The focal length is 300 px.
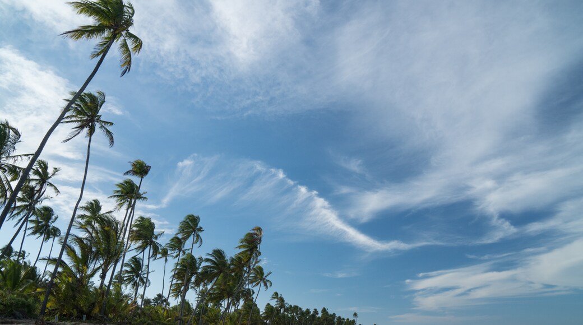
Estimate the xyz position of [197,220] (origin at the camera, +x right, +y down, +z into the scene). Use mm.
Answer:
(-12967, 8012, 41875)

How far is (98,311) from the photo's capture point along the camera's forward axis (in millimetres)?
23109

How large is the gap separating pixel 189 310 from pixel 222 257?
26377 millimetres

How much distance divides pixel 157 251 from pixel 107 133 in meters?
19.5

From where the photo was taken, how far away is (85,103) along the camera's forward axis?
66.6ft

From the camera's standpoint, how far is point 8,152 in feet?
56.9

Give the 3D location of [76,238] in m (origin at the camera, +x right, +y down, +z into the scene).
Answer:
(-15.94, 5.63, 22.48)

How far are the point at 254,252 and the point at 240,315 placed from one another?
27927mm

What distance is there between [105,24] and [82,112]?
631 centimetres

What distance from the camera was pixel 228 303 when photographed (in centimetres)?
4309

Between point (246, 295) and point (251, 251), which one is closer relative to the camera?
point (251, 251)

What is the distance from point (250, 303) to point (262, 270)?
840 inches

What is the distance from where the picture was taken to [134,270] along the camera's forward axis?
3791 cm

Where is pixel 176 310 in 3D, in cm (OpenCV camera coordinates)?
(-1794, 2309, 4722)

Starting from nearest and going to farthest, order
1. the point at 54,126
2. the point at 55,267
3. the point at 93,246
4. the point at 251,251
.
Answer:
1. the point at 54,126
2. the point at 55,267
3. the point at 93,246
4. the point at 251,251

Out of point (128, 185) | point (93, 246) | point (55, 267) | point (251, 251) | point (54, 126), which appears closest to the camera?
point (54, 126)

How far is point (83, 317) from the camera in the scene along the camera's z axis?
20.7 m

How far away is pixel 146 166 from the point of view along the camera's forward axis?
3378 cm

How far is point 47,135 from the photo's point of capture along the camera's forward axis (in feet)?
52.2

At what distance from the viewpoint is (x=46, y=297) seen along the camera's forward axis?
61.1ft

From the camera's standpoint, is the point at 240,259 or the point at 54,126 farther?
the point at 240,259

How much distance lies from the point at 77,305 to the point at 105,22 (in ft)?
61.5
